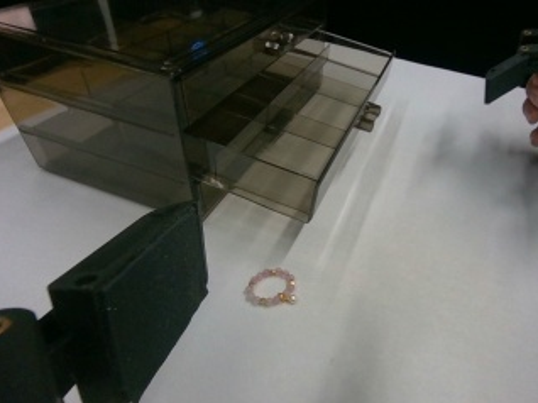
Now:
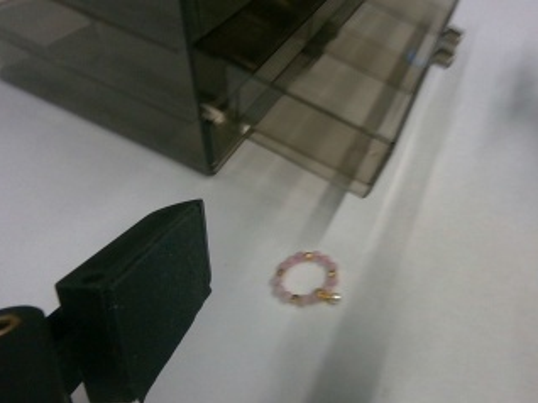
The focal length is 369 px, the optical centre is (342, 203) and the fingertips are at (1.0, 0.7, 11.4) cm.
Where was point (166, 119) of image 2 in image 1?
[166, 183]
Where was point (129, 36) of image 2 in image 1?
[141, 129]
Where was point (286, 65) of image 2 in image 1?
[251, 139]
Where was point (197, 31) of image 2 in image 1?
[185, 121]
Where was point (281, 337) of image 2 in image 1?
[252, 328]
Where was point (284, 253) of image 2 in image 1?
[255, 271]
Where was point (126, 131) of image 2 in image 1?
[136, 197]
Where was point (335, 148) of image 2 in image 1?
[295, 194]
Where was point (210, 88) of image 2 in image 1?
[197, 160]
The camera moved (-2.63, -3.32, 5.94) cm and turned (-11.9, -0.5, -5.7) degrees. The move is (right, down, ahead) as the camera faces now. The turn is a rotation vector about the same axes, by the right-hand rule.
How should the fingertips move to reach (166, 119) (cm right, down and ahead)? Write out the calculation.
Same point in image 1: (166, 183)
Lens distortion: small
Corrected for the turn = (166, 183) rotated by (11.9, 0.5, 5.7) degrees = (170, 86)
Parallax in y = 86 - 119 = -33 px
Pixels from centre = 86 - 203 = -117 px
Depth = (focal length * move down - pixels from centre * move ahead) / parallax = (369 * (-3.32) - (-117) * 5.94) / (-33) = (-1225.08 - (-694.98)) / (-33) = -530.1 / (-33) = 16.1 cm
Right of the camera = (x - centre x) * depth / focal length = (166 - 342) * 16.1 / 369 = -7.7 cm
Down from the camera = (y - centre y) * depth / focal length = (119 - 203) * 16.1 / 369 = -3.7 cm
From the fingertips = (right, down, depth) - fingertips = (-7.7, -3.7, 16.1) - (1.0, 0.7, 11.4) = (-8.7, -4.4, 4.7) cm
Would closing now pinch that exact spot? no
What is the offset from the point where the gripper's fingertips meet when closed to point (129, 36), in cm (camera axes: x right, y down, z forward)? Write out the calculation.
Same point in image 1: (141, 129)
Lens distortion: small
Corrected for the turn = (141, 129) rotated by (11.9, 0.5, 5.7) degrees = (144, 24)
Parallax in x = 144 - 129 = 15 px
Pixels from centre = 144 - 342 = -198 px
Depth = (focal length * move right - pixels from centre * move ahead) / parallax = (369 * (-2.63) - (-198) * 5.94) / 15 = (-970.47 - (-1176.12)) / 15 = 205.65 / 15 = 13.7 cm
Right of the camera = (x - centre x) * depth / focal length = (129 - 342) * 13.7 / 369 = -7.9 cm
Down from the camera = (y - centre y) * depth / focal length = (36 - 203) * 13.7 / 369 = -6.2 cm
From the fingertips = (right, down, depth) - fingertips = (-7.9, -6.2, 13.7) - (1.0, 0.7, 11.4) = (-8.9, -6.9, 2.3) cm
Would closing now pinch that exact spot? no
